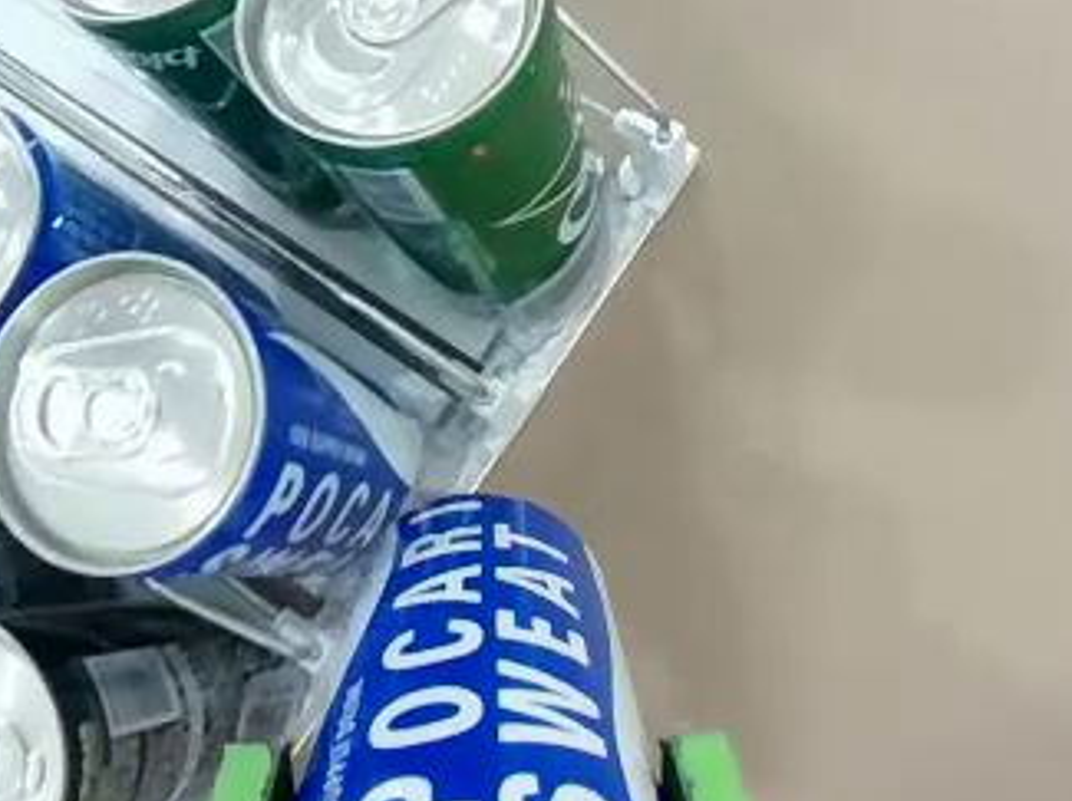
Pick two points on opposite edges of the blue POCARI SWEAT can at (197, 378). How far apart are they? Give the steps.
Real span ≈ 4.8 cm
Opposite edges: (197, 268), (197, 571)
Span in pixels = 571 - 268 = 303 px
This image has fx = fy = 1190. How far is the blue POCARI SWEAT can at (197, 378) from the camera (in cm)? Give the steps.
Depth = focal length * real span / span in pixels = 1190 * 4.8 / 303 = 18.9 cm
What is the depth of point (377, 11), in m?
0.187
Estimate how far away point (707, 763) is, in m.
0.151
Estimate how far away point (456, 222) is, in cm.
22.1
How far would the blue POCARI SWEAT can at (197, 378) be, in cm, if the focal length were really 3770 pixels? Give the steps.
Depth = focal length * real span / span in pixels = 3770 * 4.8 / 303 = 59.7 cm
